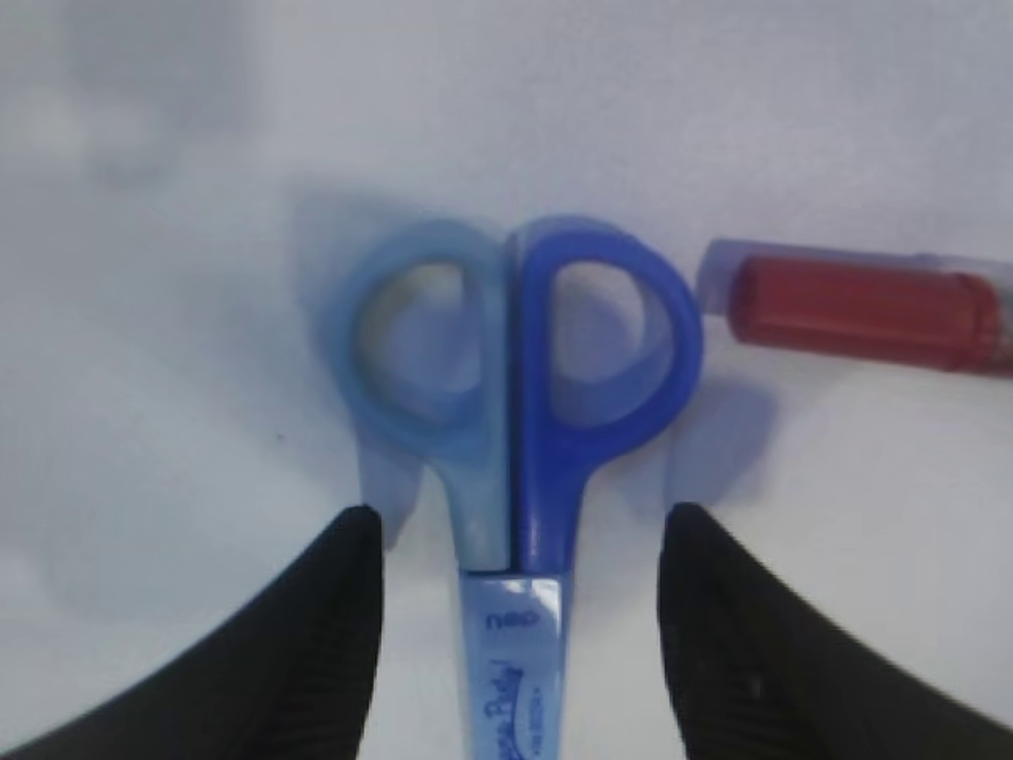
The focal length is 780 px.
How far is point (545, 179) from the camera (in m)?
0.107
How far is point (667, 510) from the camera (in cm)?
12.8
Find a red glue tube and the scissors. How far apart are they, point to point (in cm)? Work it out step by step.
Red glue tube: at (923, 317), depth ≈ 10.3 cm
Scissors: at (515, 466), depth ≈ 11.9 cm
Offset across the image ≈ 5.8 cm
Depth offset = 11.9 - 10.3 = 1.6 cm
Distance = sqrt(offset across the image^2 + depth offset^2) = sqrt(5.8^2 + 1.6^2) = 6.0 cm
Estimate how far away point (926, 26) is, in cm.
10.1
